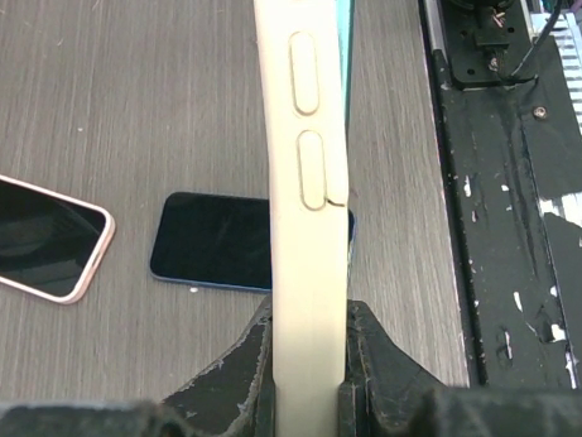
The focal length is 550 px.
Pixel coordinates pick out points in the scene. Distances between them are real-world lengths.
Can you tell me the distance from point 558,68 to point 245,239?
293mm

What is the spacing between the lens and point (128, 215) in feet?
1.414

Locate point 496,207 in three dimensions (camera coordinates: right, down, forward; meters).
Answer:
(0.157, -0.008, 0.406)

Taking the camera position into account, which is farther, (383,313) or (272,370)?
(383,313)

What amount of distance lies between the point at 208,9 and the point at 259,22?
1.500 feet

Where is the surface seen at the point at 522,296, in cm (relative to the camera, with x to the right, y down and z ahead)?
(16.6, 5.6, 37.8)

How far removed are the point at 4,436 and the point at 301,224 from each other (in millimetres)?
56

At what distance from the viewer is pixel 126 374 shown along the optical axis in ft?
1.255

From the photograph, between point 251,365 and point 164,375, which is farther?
point 164,375

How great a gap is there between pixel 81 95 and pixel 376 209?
269mm

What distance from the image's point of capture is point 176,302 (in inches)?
15.75

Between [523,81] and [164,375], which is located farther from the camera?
[523,81]

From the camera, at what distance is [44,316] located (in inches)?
15.92

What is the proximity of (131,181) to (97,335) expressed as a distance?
0.403 feet

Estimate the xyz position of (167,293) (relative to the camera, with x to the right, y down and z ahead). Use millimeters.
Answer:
(-89, 55, 403)

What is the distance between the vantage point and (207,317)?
393 millimetres

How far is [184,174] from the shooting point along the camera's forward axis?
0.441 metres

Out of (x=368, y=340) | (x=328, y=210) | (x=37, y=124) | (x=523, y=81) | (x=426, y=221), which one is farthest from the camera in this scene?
(x=37, y=124)

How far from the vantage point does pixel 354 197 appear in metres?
0.420

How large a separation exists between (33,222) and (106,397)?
0.478 ft

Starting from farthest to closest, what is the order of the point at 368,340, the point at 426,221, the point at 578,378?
the point at 426,221, the point at 578,378, the point at 368,340

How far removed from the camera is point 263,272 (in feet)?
1.292

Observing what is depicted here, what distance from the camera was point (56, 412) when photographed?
0.035 metres
